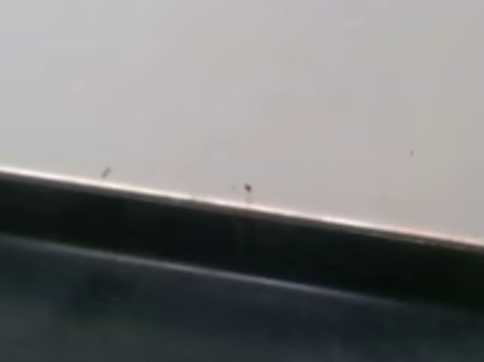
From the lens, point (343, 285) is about 490 millimetres away.
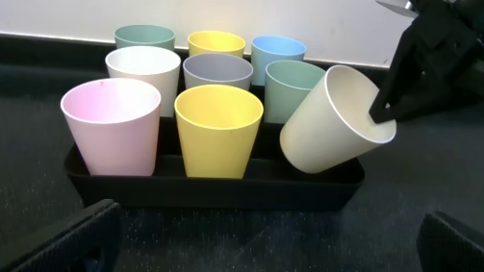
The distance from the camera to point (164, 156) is 346 millimetres.
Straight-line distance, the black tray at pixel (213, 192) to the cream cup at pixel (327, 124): 115 millimetres.
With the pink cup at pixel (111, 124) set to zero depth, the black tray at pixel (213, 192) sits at 38 millimetres.
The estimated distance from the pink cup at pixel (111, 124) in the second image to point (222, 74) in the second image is 174 millimetres.
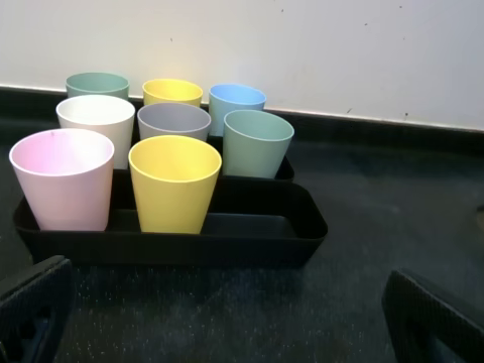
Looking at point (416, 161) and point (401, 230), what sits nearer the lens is point (401, 230).
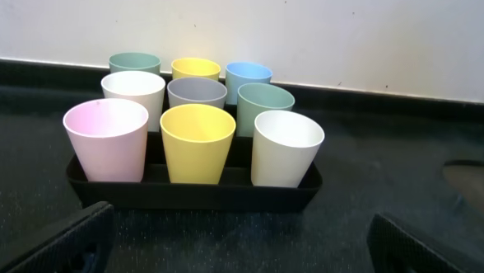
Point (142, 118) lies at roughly 277 millimetres from the camera.
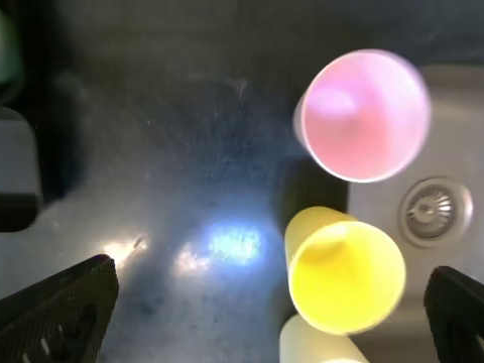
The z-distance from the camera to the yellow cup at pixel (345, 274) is 259 millimetres.
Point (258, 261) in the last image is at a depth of 292 millimetres.
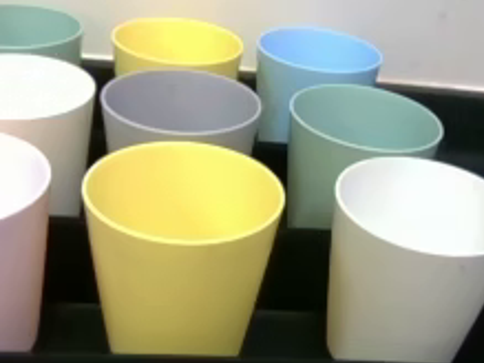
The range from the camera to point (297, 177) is 368 millimetres.
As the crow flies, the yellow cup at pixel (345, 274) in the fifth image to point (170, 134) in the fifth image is 181 millimetres.
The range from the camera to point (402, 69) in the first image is 465 millimetres.
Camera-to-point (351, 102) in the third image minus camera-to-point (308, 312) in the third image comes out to 265 millimetres.
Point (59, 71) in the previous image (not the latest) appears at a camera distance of 255 millimetres.
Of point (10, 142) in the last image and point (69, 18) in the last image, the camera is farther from point (69, 18) in the last image.
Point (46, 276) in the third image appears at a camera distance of 89 millimetres.
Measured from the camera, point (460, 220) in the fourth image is 338 millimetres away.
